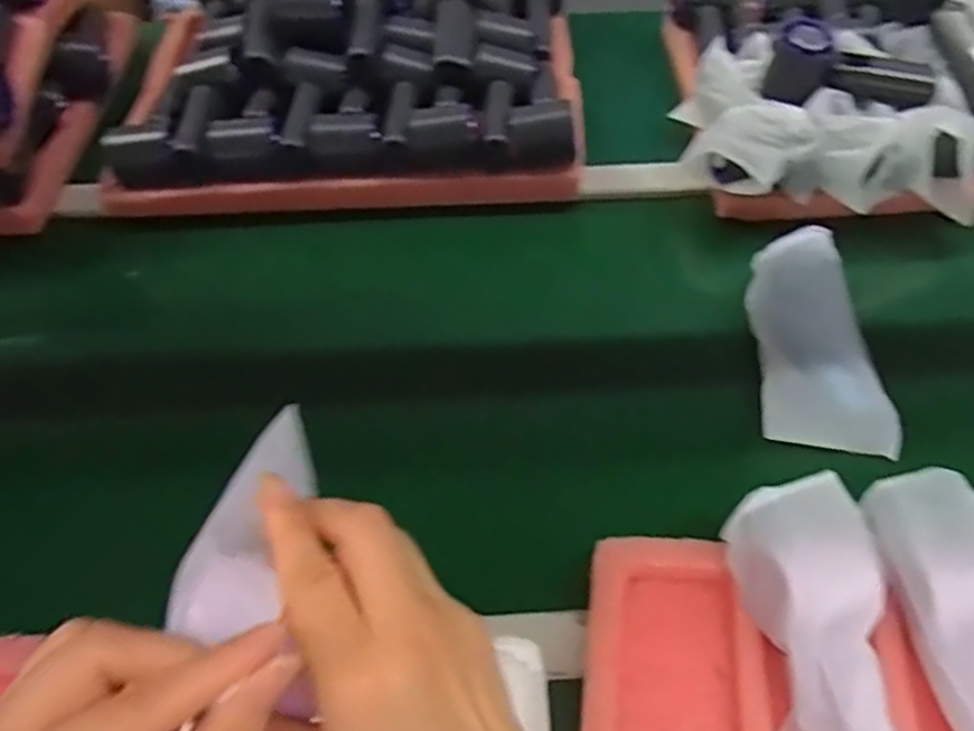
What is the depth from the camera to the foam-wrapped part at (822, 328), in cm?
59.1
